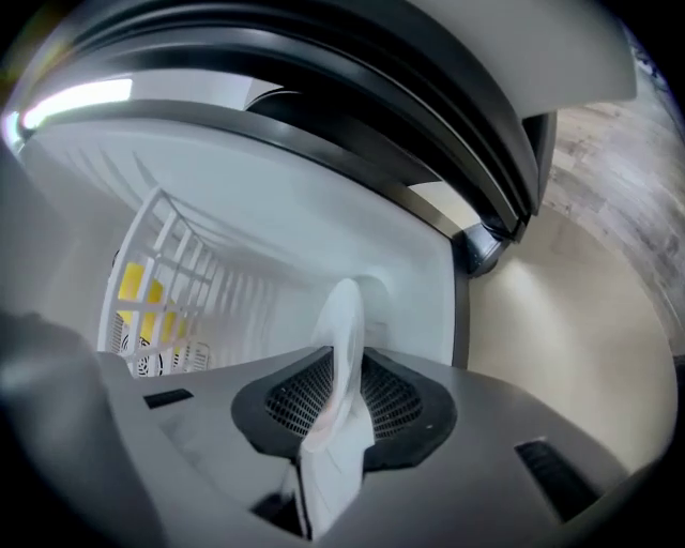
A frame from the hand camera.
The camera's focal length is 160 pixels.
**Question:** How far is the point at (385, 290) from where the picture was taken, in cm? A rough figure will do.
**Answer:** 10 centimetres

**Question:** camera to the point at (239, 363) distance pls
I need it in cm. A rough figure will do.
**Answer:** 18 centimetres

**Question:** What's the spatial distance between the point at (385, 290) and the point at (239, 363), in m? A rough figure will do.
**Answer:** 0.22 metres

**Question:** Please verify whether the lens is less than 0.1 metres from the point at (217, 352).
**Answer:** No

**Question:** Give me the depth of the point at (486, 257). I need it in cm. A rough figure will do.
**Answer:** 9 centimetres

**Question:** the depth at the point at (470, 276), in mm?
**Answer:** 98 millimetres

